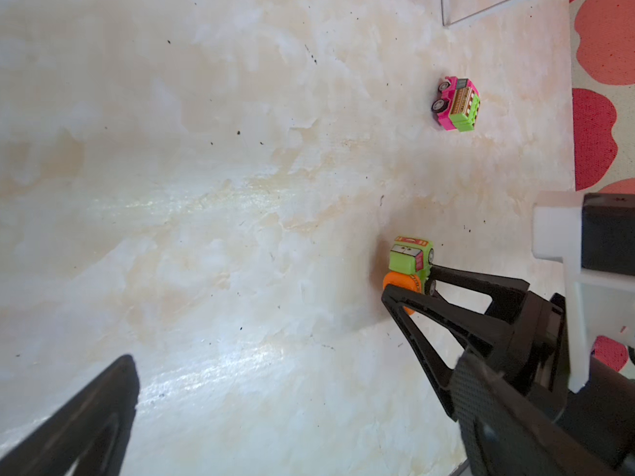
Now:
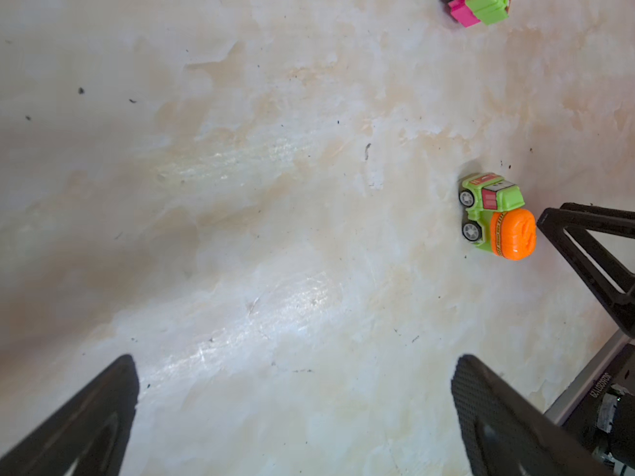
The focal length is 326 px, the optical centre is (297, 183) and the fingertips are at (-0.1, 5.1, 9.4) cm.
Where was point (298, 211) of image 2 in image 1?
[338, 232]
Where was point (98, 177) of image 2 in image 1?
[237, 185]
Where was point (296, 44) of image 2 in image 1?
[348, 125]
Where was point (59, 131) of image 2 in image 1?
[224, 154]
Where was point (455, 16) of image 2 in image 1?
[440, 122]
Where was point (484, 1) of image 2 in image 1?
[460, 117]
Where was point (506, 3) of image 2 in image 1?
[473, 121]
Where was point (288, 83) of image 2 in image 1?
[341, 147]
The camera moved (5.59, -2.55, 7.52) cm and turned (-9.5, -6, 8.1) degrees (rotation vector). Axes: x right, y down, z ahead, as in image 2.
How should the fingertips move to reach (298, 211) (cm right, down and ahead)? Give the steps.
Match in image 1: (338, 232)
Lens distortion: small
Without the rotation = (338, 232) rotated by (9.5, 6, -8.1) degrees = (375, 169)
Disparity in x = 375 − 298 = 77 px
Pixels from centre = 375 − 297 = 78 px
Depth = (focal length × move right − pixels from centre × move ahead) / disparity = (326 × 5.59 − 78 × 7.52) / 77 = (1822.34 − 586.56) / 77 = 1235.78 / 77 = 16.0 cm
Right of the camera = (x − centre x) × depth / focal length = (298 − 297) × 16.0 / 326 = 0.0 cm
Down from the camera = (y − centre y) × depth / focal length = (211 − 183) × 16.0 / 326 = 1.4 cm
From the fingertips = (right, down, depth) − fingertips = (0.0, 1.4, 16.0) − (-0.1, 5.1, 9.4) = (0.1, -3.7, 6.6) cm
Between the fingers? no
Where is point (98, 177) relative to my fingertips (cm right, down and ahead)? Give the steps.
Match in image 1: (237, 185)
Lens distortion: small
Without the rotation = (237, 185) rotated by (9.5, 6, -8.1) degrees = (268, 137)
Disparity in x = 268 − 98 = 170 px
Pixels from centre = 268 − 297 = -29 px
Depth = (focal length × move right − pixels from centre × move ahead) / disparity = (326 × 5.59 − (-29) × 7.52) / 170 = (1822.34 − (-218.08)) / 170 = 2040.42 / 170 = 12.0 cm
Right of the camera = (x − centre x) × depth / focal length = (98 − 297) × 12.0 / 326 = -7.3 cm
Down from the camera = (y − centre y) × depth / focal length = (177 − 183) × 12.0 / 326 = -0.2 cm
From the fingertips = (right, down, depth) − fingertips = (-7.3, -0.2, 12.0) − (-0.1, 5.1, 9.4) = (-7.2, -5.3, 2.6) cm
Between the fingers? no
